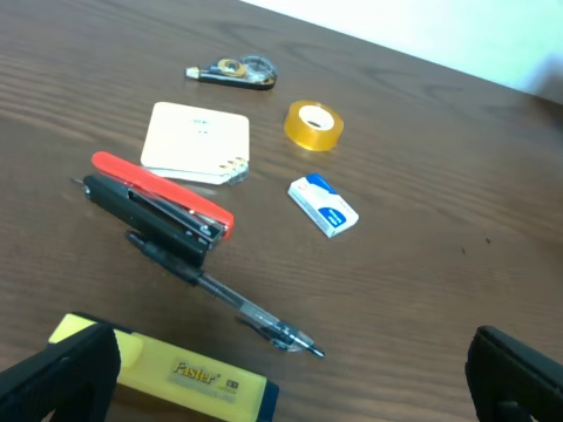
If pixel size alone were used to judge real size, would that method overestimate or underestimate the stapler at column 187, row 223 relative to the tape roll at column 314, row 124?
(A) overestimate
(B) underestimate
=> (A) overestimate
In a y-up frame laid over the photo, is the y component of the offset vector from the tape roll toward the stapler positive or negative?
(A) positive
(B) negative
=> (B) negative
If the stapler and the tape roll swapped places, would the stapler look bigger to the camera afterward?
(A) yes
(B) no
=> (B) no
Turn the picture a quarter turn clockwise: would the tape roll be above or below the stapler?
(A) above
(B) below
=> (B) below
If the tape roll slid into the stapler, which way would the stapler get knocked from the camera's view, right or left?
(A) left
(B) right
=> (A) left
